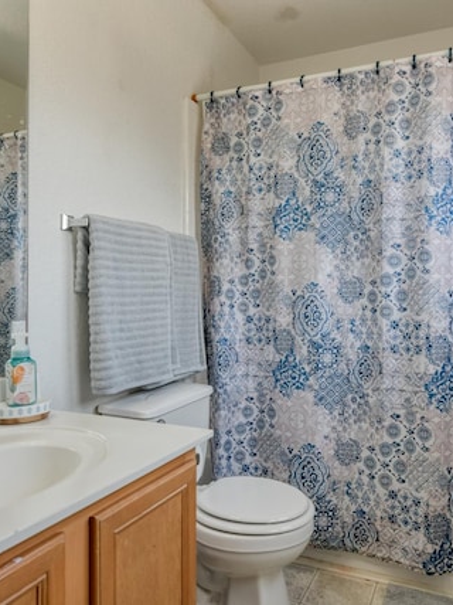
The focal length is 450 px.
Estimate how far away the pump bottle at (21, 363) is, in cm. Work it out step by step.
Opposite edges: (20, 321), (21, 405)
Real size: about 21.2 cm
Apparent size = sqrt((21 - 20)^2 + (405 - 321)^2) = 84 px
Depth = focal length * real size / apparent size = 450 * 21.2 / 84 = 113.6 cm
